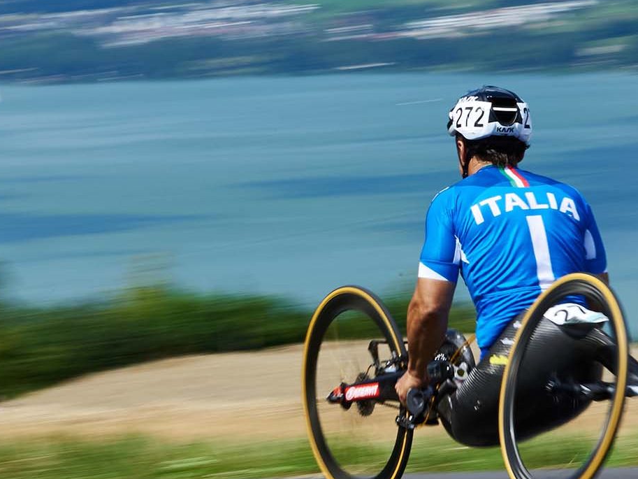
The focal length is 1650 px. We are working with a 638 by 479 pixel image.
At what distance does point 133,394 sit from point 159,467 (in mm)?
13245

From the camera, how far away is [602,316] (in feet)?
18.9

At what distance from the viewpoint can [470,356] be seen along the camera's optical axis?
637 cm

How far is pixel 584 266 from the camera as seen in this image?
245 inches

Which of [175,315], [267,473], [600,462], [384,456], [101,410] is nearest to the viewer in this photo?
[600,462]

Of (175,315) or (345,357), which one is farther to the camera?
(175,315)

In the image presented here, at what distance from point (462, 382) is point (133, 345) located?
20.0 m

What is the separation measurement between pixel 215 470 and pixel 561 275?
4.25 meters

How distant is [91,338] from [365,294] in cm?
1913

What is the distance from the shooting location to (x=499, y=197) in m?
6.17

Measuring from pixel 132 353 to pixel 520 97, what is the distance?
65.5 ft

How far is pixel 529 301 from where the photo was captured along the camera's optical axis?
20.1ft

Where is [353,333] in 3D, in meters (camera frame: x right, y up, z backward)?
(0.15, -0.41, -7.20)

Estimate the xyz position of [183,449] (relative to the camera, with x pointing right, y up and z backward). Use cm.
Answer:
(-92, -143, -1124)

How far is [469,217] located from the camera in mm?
6183

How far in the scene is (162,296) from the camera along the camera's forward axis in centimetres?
2712

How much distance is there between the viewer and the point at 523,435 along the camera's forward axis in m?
6.11

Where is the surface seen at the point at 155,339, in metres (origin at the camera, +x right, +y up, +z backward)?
(-2.59, -1.58, -26.09)

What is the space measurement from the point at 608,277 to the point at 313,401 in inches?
66.8

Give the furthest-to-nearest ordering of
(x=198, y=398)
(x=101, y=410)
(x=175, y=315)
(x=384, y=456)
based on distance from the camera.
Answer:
1. (x=175, y=315)
2. (x=198, y=398)
3. (x=101, y=410)
4. (x=384, y=456)

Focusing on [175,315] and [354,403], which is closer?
[354,403]

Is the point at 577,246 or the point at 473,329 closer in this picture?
the point at 577,246

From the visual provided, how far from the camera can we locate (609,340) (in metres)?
5.88
